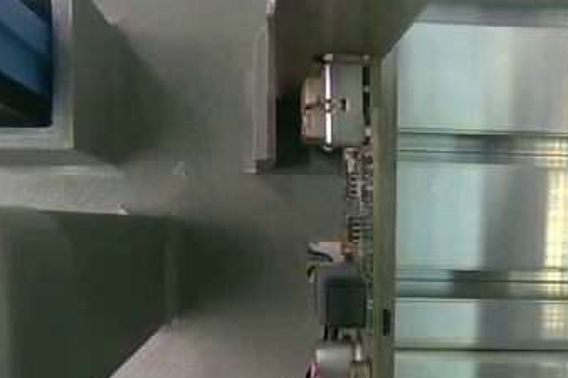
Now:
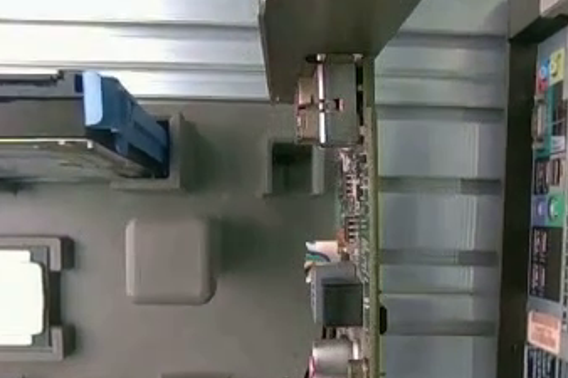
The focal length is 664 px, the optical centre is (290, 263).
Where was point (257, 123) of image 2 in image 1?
[245, 32]
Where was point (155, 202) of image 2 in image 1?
[42, 180]
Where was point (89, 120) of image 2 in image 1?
out of view
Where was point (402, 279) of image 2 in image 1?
[517, 327]
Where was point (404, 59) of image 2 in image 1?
out of view
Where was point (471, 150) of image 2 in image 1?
out of view
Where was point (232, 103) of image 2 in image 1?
out of view
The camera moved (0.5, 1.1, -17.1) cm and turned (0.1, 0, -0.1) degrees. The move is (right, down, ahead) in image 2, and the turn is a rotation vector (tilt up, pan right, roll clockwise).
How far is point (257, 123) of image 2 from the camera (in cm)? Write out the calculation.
In image 1: (245, 32)
Lens distortion: small
Corrected for the turn = (245, 32) rotated by (-0.1, 0, 0.1) degrees = (245, 33)
Disparity in y = 33 - 123 = -90 px
Pixels from centre = 33 - 263 = -230 px
Depth = (focal length * move down - pixels from centre * move ahead) / disparity = (664 * 1.1 - (-230) * (-17.1)) / (-90) = (730.4 - 3933) / (-90) = -3202.6 / (-90) = 35.6 cm
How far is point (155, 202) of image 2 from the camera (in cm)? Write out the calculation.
In image 1: (42, 180)
Lens distortion: small
Corrected for the turn = (42, 180) rotated by (-0.1, 0, 0.1) degrees = (42, 181)
Disparity in x = 42 - 155 = -113 px
Pixels from centre = 42 - 290 = -248 px
Depth = (focal length * move right - pixels from centre * move ahead) / disparity = (664 * 0.5 - (-248) * (-17.1)) / (-113) = (332 - 4240.8) / (-113) = -3908.8 / (-113) = 34.6 cm
